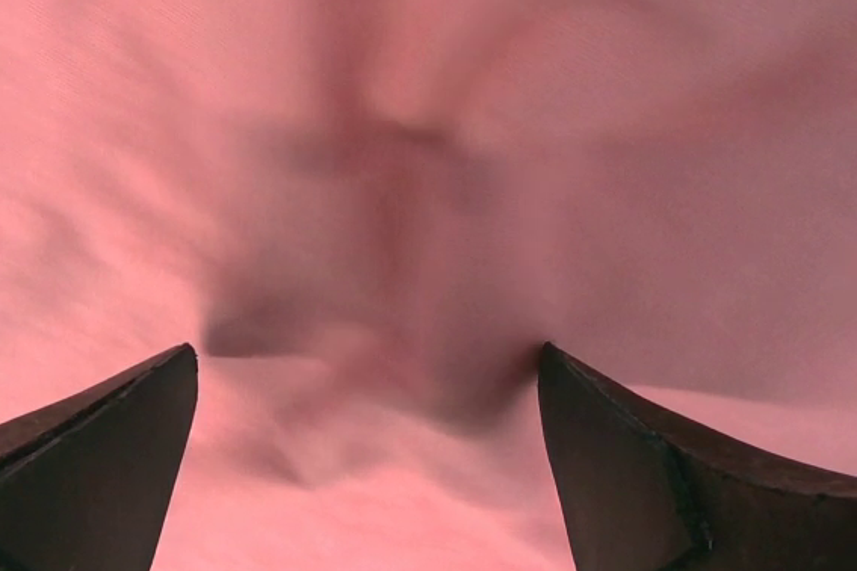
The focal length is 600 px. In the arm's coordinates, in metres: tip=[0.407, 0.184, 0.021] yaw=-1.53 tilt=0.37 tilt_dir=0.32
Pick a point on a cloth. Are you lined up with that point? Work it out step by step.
Cloth: pixel (129, 108)
Where the gripper would land: (367, 347)
Error right in the image ≈ -0.051 m
Error up in the image ≈ 0.061 m
Image right, in the arm's axes = (cos(yaw), sin(yaw)) = (cos(-1.53), sin(-1.53)) = (0.041, -0.999)
Image up, in the arm's axes = (-sin(yaw), cos(yaw)) = (0.999, 0.041)
Move = error right · image right + error up · image up = -0.051 · (0.041, -0.999) + 0.061 · (0.999, 0.041) = (0.059, 0.053) m
Goal = tip + move = (0.407, 0.184) + (0.059, 0.053) = (0.466, 0.237) m
Distance to move = √(0.059² + 0.053²) = 0.079 m
Lined up (within 0.02 m)? 0.079 ≥ 0.02, so no
